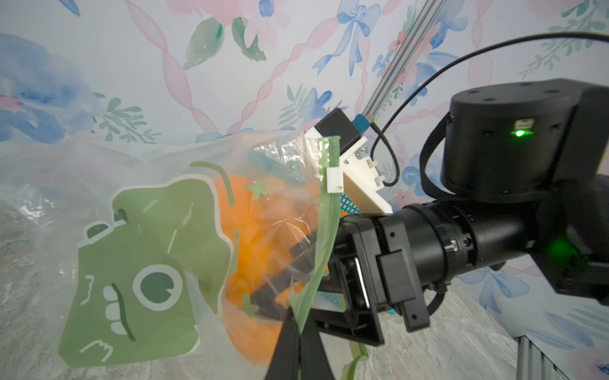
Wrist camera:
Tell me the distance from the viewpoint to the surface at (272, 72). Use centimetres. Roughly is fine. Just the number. 46
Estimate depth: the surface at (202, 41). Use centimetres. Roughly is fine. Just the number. 35
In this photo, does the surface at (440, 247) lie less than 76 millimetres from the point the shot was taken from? No
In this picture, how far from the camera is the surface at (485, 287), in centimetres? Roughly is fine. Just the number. 62
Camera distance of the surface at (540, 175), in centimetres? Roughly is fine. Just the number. 12
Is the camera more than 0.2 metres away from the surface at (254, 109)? Yes
